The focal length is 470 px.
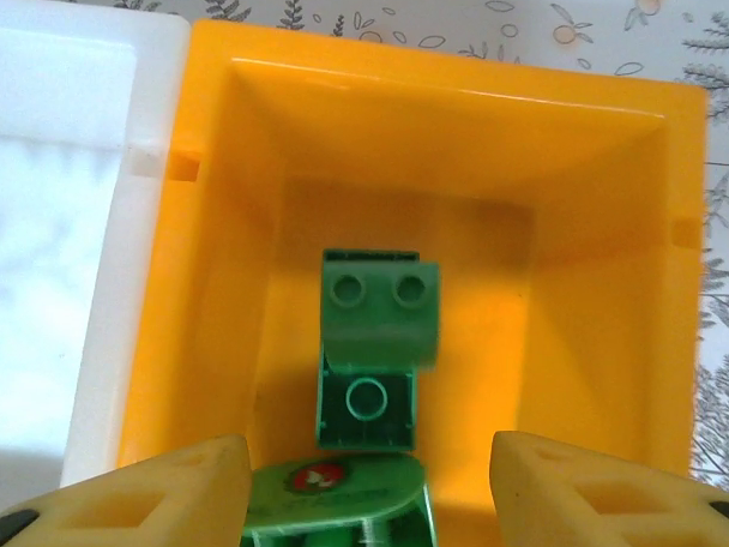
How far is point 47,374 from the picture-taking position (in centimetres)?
17.2

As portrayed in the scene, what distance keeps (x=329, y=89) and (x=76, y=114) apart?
0.300ft

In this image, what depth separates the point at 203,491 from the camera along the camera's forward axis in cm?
6.9

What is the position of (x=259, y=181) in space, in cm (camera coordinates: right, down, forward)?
(-3.1, -2.7, 13.8)

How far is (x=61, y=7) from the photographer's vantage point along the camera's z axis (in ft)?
0.345

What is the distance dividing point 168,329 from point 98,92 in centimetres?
7.6

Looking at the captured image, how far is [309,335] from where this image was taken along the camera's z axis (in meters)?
0.174

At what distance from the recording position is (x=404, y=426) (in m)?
0.138

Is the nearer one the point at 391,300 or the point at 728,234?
the point at 391,300

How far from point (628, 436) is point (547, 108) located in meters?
0.077

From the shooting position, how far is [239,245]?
0.417ft

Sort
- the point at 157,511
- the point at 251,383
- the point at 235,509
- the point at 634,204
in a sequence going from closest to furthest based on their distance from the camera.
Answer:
the point at 157,511 → the point at 235,509 → the point at 634,204 → the point at 251,383

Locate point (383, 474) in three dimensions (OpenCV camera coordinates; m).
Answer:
(0.005, 0.054, 0.126)

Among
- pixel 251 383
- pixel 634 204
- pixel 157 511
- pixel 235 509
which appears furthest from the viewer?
pixel 251 383

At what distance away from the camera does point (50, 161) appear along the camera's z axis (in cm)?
17.9

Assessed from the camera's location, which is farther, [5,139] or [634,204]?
[5,139]

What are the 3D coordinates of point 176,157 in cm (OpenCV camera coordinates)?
(-4.1, -2.5, 10.1)

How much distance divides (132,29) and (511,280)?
0.464 ft

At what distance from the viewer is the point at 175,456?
0.262ft

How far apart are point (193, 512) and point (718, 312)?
0.652 feet

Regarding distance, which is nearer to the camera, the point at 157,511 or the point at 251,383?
the point at 157,511

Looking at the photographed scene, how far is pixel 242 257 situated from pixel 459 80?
0.073m

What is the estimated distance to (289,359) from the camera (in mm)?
172
